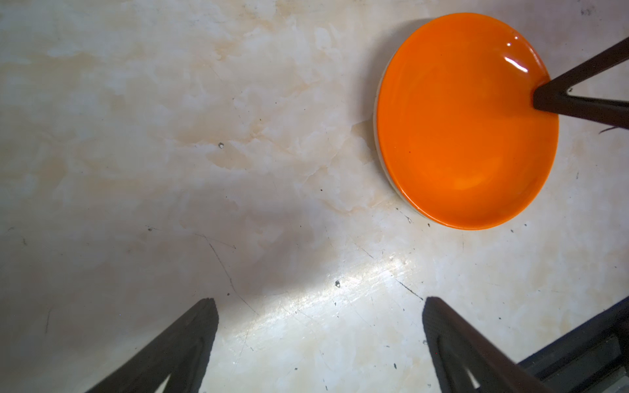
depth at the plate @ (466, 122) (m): 0.190
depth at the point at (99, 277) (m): 0.132
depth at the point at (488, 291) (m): 0.195
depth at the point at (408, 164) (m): 0.178
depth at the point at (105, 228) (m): 0.134
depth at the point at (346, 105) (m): 0.175
